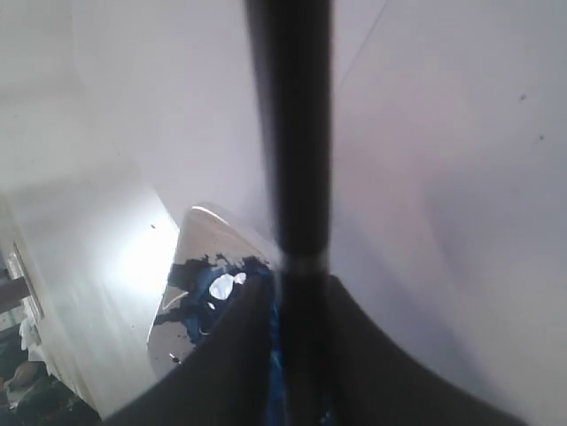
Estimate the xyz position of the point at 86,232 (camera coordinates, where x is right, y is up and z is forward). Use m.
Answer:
(-0.215, -0.042, 0.481)

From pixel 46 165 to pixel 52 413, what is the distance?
123.1 centimetres

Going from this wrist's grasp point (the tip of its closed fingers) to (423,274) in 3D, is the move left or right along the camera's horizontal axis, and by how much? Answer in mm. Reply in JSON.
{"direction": "right", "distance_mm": 42}

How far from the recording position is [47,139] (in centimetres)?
47.2

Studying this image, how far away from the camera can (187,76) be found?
0.204m

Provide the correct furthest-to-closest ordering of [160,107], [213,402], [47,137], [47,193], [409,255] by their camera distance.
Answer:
1. [47,193]
2. [47,137]
3. [160,107]
4. [409,255]
5. [213,402]

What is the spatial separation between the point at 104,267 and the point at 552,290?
1.470ft

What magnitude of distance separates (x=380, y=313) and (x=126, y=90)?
7.79 inches

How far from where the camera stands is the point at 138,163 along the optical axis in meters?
0.291

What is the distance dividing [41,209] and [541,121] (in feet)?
2.372

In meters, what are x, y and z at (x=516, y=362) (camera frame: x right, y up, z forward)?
(0.064, -0.046, 0.121)

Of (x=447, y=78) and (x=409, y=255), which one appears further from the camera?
(x=409, y=255)

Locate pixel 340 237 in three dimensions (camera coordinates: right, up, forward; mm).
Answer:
(21, -16, 160)

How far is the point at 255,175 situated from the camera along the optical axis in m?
0.189

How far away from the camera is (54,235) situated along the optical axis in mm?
663

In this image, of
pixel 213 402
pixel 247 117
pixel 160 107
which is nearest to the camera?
pixel 213 402

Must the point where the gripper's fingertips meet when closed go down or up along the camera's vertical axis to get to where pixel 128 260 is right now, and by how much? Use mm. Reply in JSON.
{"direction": "down", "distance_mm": 25}

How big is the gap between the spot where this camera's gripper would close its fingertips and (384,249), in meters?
0.043

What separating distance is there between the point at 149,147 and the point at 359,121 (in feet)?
0.562

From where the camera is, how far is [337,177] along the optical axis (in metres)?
0.150

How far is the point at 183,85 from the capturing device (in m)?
0.210

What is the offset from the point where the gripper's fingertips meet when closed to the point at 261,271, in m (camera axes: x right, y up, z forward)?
(-0.011, -0.001, 0.074)

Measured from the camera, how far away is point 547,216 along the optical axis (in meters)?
0.101

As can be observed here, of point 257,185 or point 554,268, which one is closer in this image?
point 554,268

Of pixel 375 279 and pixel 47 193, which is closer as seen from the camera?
pixel 375 279

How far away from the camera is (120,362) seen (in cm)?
58.3

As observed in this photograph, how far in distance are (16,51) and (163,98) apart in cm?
30.7
